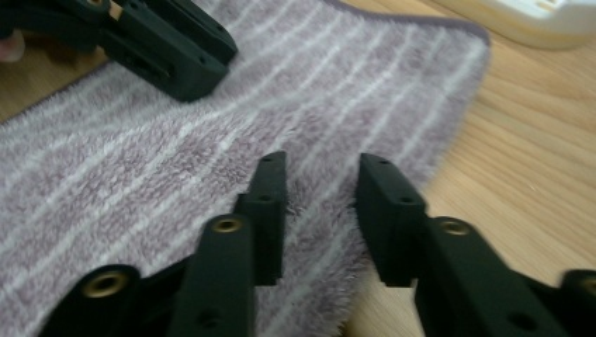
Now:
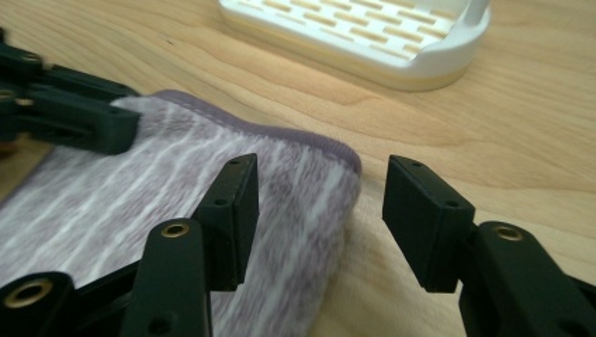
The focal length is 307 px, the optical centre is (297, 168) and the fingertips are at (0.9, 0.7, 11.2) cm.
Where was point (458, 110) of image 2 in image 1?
[580, 71]
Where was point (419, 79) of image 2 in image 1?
[550, 34]
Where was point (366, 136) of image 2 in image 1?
[489, 75]
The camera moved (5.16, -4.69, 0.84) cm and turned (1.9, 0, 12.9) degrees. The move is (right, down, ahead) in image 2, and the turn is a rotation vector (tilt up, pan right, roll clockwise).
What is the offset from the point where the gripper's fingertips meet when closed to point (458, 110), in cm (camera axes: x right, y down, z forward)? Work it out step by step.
Same point in image 1: (580, 71)
Lens distortion: small
Corrected for the turn = (580, 71) rotated by (-1.9, 0, -12.9) degrees = (549, 22)
Disparity in x = 549 - 458 = 91 px
Pixels from centre = 549 - 297 = 252 px
Depth = (focal length × move right - pixels from centre × move ahead) / disparity = (307 × 5.16 - 252 × 0.84) / 91 = (1584.12 - 211.68) / 91 = 1372.44 / 91 = 15.1 cm
Right of the camera = (x - centre x) × depth / focal length = (458 - 297) × 15.1 / 307 = 7.9 cm
Down from the camera = (y - centre y) × depth / focal length = (110 - 168) × 15.1 / 307 = -2.9 cm
Offset = (right, down, depth) - fingertips = (7.9, -2.9, 15.1) - (0.9, 0.7, 11.2) = (7.0, -3.6, 3.9) cm
Would closing now pinch that exact spot? no
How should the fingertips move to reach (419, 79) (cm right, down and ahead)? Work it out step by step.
Same point in image 1: (550, 34)
Lens distortion: small
Corrected for the turn = (550, 34) rotated by (-1.9, 0, -12.9) degrees = (511, -6)
Disparity in x = 511 - 419 = 92 px
Pixels from centre = 511 - 297 = 214 px
Depth = (focal length × move right - pixels from centre × move ahead) / disparity = (307 × 5.16 - 214 × 0.84) / 92 = (1584.12 - 179.76) / 92 = 1404.36 / 92 = 15.3 cm
Right of the camera = (x - centre x) × depth / focal length = (419 - 297) × 15.3 / 307 = 6.1 cm
Down from the camera = (y - centre y) × depth / focal length = (79 - 168) × 15.3 / 307 = -4.4 cm
Offset = (right, down, depth) - fingertips = (6.1, -4.4, 15.3) - (0.9, 0.7, 11.2) = (5.2, -5.1, 4.1) cm
Would closing now pinch that exact spot? no
